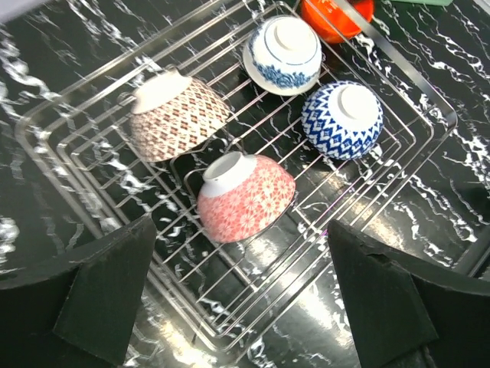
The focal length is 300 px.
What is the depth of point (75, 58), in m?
0.428
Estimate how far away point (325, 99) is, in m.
0.394
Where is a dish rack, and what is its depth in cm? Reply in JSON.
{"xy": [230, 290], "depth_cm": 38.3}
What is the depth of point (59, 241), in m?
0.368
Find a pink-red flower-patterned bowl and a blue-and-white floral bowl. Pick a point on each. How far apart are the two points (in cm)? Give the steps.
Pink-red flower-patterned bowl: at (247, 191), depth ≈ 29.0 cm
Blue-and-white floral bowl: at (283, 50), depth ≈ 38.8 cm
Offset in the image plane ≈ 18.9 cm
Depth offset = 38.8 − 29.0 = 9.8 cm
Total distance = √(offset in the image plane² + depth offset²) = √(18.9² + 9.8²) = 21.3 cm
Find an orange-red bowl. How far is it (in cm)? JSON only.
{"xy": [344, 27], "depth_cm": 44.7}
